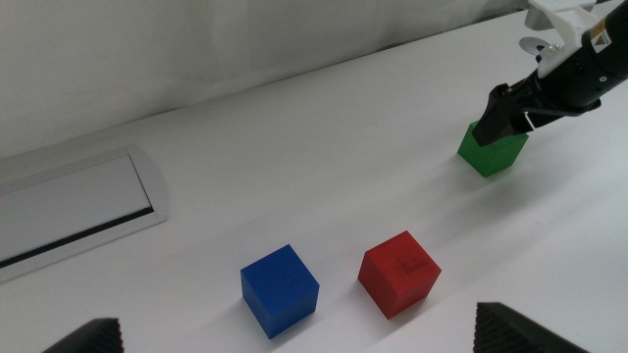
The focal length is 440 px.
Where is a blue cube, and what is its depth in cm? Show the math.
Pixel: (280, 290)
Edge pixels: (260, 259), (299, 320)
Span in the image = √((299 - 260)² + (320 - 259)²) = 72 px
Real span ≈ 6.3 cm
Distance = focal length × real span / span in the image = 440 × 6.3 / 72 = 38.5 cm
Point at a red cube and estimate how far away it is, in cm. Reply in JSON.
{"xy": [398, 273], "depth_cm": 36.9}
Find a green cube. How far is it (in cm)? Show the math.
Pixel: (491, 152)
Edge pixels: (464, 137), (514, 160)
Span in the image = √((514 - 464)² + (160 - 137)²) = 55 px
Real span ≈ 6.0 cm
Distance = focal length × real span / span in the image = 440 × 6.0 / 55 = 48.0 cm
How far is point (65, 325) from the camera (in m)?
0.389
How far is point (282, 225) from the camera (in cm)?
45.8
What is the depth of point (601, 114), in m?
0.573
